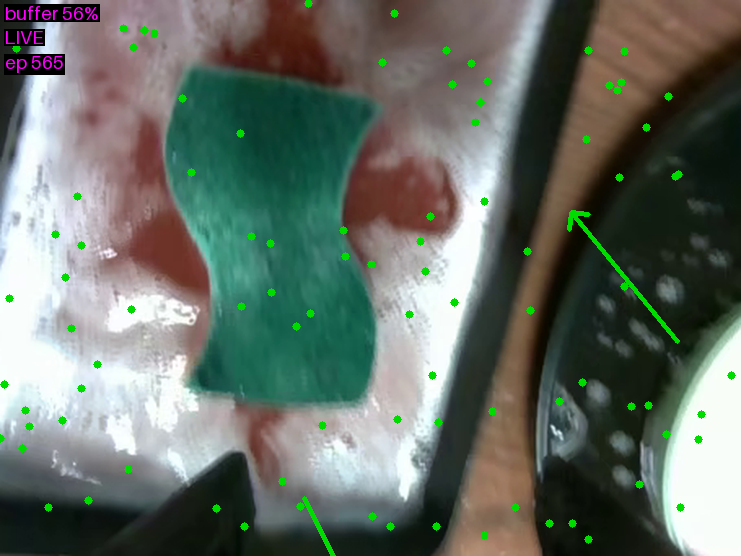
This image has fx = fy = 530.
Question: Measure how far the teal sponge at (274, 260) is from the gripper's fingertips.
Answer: around 11.0 cm

